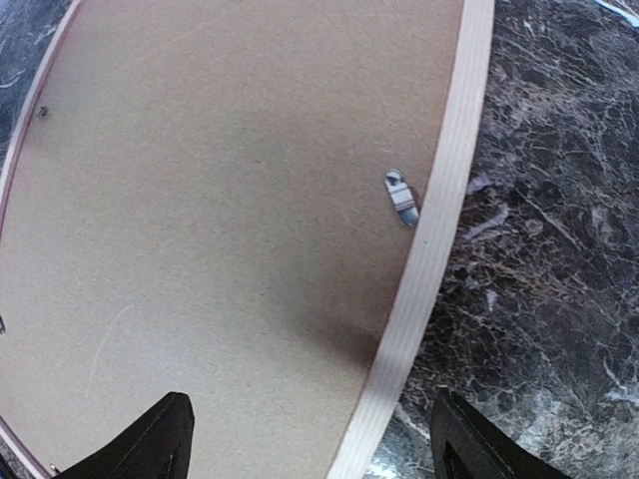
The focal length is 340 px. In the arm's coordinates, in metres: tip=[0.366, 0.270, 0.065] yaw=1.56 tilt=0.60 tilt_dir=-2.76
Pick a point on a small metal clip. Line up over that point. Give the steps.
Small metal clip: at (400, 194)
Going straight down, the gripper lands at: (338, 374)
Error right in the picture ≈ 0.027 m
Error up in the picture ≈ 0.074 m
Picture right, in the arm's axes = (cos(yaw), sin(yaw)) = (cos(1.56), sin(1.56)) = (0.011, 1.000)
Picture up, in the arm's axes = (-sin(yaw), cos(yaw)) = (-1.000, 0.011)
Move = error right × picture right + error up × picture up = 0.027 × (0.011, 1.000) + 0.074 × (-1.000, 0.011) = (-0.074, 0.028) m
New position = tip + move = (0.366, 0.270) + (-0.074, 0.028) = (0.292, 0.298) m
Distance to move = √((-0.074)² + 0.028²) = 0.079 m
Already lined up (within 0.02 m)? 0.079 ≥ 0.02, so no
